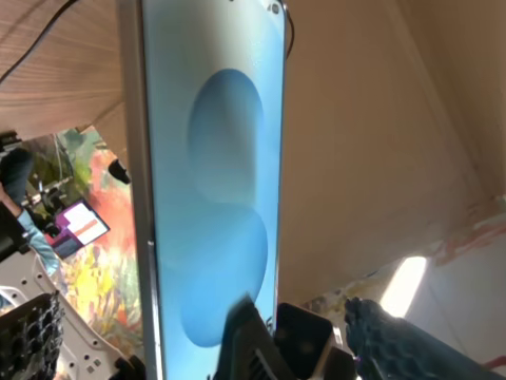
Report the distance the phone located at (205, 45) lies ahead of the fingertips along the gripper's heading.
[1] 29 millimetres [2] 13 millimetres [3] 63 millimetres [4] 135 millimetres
[1]
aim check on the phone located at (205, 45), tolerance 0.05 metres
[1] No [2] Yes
[1]
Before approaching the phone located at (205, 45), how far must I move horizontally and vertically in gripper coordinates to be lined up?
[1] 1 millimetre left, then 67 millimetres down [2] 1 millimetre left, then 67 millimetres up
[2]
